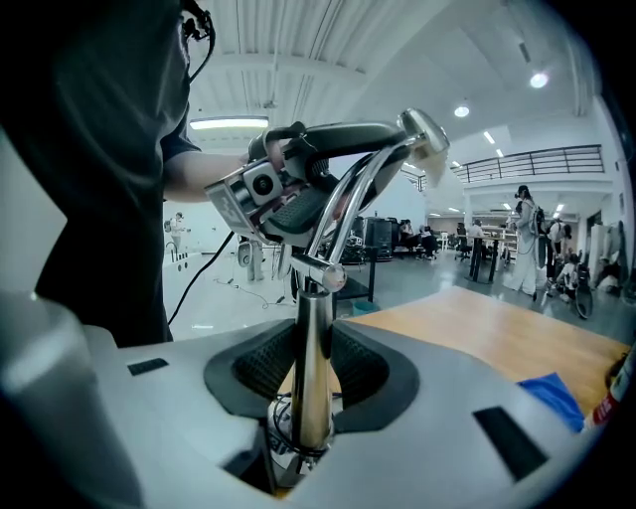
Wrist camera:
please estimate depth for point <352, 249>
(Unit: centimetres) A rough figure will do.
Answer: It's roughly 148 centimetres from the lens.
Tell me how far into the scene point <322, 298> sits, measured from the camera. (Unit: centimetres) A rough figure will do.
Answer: It's roughly 10 centimetres from the lens.
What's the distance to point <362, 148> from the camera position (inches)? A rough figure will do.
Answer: 4 inches, roughly.
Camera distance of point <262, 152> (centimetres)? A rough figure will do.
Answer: 13 centimetres or so.
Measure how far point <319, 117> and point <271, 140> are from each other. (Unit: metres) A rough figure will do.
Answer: About 2.85 metres, straight-line.
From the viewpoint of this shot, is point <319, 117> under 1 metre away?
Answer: no
